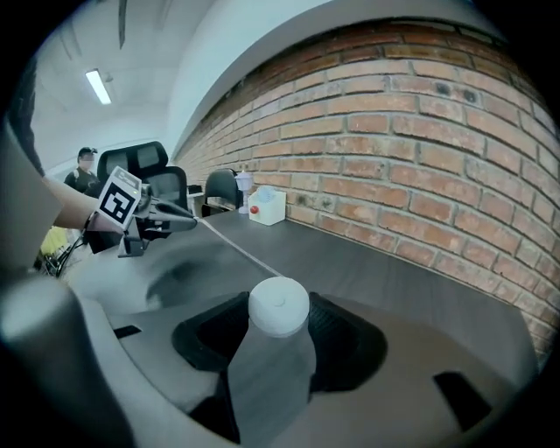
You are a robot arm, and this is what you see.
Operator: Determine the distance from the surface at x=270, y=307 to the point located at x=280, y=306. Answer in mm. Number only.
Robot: 8
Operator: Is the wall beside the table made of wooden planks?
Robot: No, it's brick.
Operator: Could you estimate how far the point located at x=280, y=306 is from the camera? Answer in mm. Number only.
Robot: 95
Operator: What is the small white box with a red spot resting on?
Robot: The dark table.
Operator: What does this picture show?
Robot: A fisheye view from a gripper holding a round white-topped object over a dark table beside a brick wall, with another gripper, chairs and a person in the background.
